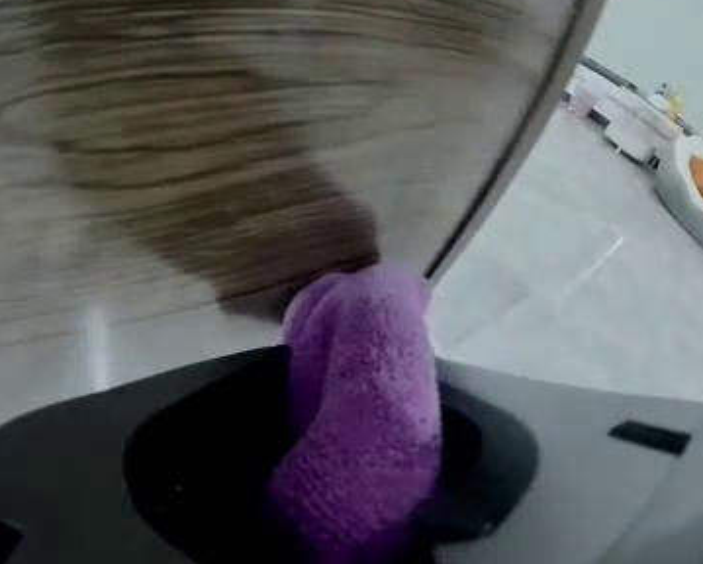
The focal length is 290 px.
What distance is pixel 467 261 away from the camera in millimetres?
768

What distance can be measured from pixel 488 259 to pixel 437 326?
28.3cm

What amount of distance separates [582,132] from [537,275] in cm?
192.9

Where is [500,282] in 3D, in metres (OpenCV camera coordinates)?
(0.385, 0.015, 0.752)

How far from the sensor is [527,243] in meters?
0.875

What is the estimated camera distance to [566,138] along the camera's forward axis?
1592 mm

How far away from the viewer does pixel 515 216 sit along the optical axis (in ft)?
3.099

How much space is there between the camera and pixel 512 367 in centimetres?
63.2

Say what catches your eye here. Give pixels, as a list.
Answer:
- door (173, 20)
- cloth (357, 420)

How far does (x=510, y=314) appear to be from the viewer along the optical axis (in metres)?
0.706

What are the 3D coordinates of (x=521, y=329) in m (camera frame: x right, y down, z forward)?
(0.405, 0.128, 0.691)

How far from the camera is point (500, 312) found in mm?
701

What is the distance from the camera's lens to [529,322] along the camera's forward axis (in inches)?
27.94
